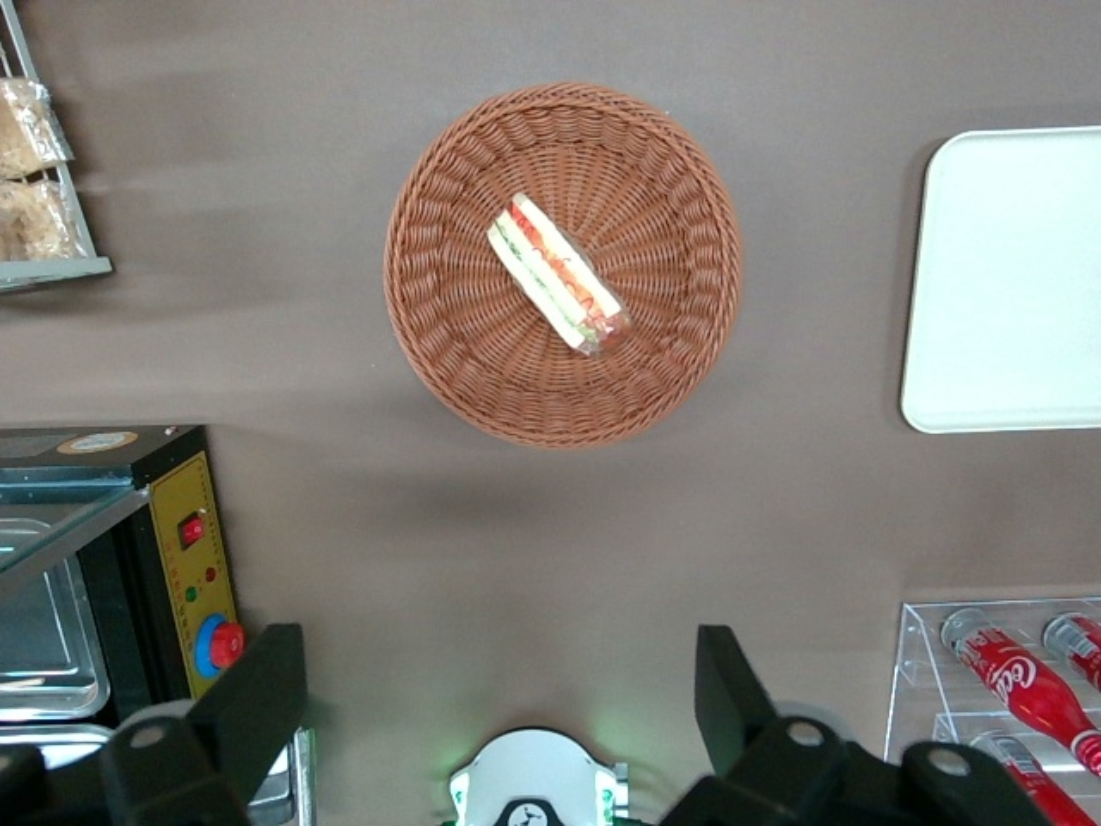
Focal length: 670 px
Q1. Say the depth of the basket seen at (451, 351). Tell me briefly.
A1. Somewhere near 59.6 centimeters.

Q2. In the real world, how wide is the basket seen at (451, 351)? Tell me briefly.
A2. About 29.1 centimeters across.

Q3. Please work out how wide the sandwich seen at (554, 277) is. Tell me briefly.
A3. 5.1 centimeters, roughly.

